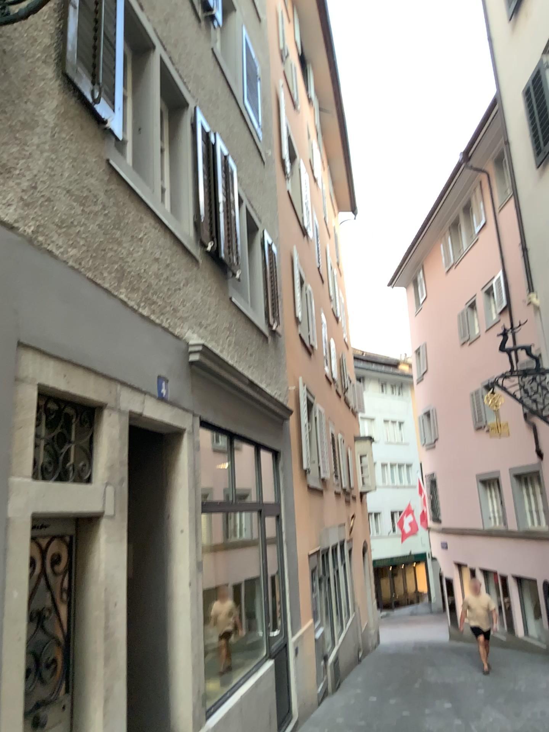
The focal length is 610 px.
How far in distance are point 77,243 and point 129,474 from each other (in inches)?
73.0

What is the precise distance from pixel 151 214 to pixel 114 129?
28.7 inches

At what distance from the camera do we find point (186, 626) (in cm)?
433

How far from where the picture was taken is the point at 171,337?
14.3 ft

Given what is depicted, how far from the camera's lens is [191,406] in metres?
4.61

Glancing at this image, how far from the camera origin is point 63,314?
3.08m

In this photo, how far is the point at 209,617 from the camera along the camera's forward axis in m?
4.55

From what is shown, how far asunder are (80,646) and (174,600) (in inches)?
51.5

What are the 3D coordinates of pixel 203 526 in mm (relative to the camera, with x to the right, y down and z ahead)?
(-549, 1227, 4621)

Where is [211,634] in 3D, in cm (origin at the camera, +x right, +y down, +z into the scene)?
(-48, 202, 455)

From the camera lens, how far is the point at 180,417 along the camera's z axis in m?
4.35

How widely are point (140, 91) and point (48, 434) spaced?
2.85 metres

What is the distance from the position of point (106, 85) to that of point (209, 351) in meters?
2.08

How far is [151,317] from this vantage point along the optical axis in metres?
4.10

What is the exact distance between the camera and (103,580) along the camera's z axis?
321cm

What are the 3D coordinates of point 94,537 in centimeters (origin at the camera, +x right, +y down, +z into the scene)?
(-96, 92, 323)

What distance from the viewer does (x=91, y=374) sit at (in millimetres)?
3307
